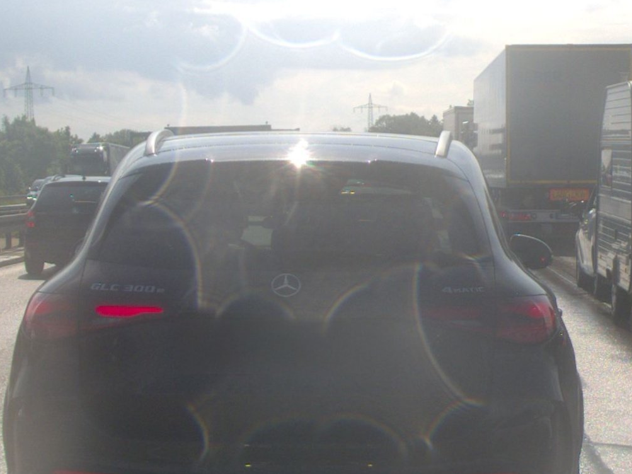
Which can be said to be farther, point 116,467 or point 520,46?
point 520,46

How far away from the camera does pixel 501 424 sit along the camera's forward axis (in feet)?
20.6

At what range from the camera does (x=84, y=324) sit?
6335 mm

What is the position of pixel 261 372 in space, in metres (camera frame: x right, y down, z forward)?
(-0.16, 0.39, 6.29)

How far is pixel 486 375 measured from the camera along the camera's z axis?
633 centimetres

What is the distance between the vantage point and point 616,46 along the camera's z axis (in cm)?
4256

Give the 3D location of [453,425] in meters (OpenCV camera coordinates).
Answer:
(0.40, 0.55, 6.33)

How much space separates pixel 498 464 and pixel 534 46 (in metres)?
36.8

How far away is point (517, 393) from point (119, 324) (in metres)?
1.19

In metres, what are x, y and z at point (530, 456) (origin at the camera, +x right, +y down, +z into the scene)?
(0.62, 0.64, 6.28)

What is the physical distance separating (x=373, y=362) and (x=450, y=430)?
301 millimetres

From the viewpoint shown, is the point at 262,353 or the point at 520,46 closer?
the point at 262,353

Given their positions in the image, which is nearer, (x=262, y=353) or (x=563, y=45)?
(x=262, y=353)

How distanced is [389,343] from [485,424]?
367 mm

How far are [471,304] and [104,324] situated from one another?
1099 mm

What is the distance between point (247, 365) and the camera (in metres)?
6.44

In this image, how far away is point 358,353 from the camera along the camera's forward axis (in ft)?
20.7

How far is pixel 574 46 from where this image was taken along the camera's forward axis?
42566 mm

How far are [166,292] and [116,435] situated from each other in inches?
17.4

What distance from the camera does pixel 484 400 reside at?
633 centimetres

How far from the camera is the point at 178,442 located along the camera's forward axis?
20.7 feet
